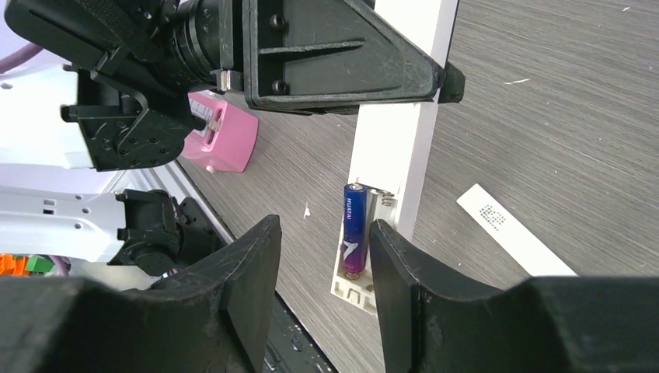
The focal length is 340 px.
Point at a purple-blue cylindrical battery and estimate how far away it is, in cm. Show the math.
Position in the image: (353, 248)
Edge pixels: (354, 276), (355, 183)
Span in the image = sqrt((355 - 354)^2 + (276 - 183)^2) = 93 px
Actual span ≈ 4.4 cm
Distance from the camera = focal length * actual span / span in the image = 340 * 4.4 / 93 = 16.1 cm
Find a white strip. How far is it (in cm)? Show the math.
Position in the image: (531, 254)
Edge pixels: (505, 249), (525, 227)
Span in the image = sqrt((525 - 505)^2 + (249 - 227)^2) = 30 px
Actual span ≈ 2.9 cm
Distance from the camera = focal length * actual span / span in the image = 340 * 2.9 / 30 = 32.9 cm
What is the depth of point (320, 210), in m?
0.436
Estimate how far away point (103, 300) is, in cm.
3.9
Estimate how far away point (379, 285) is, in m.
0.119
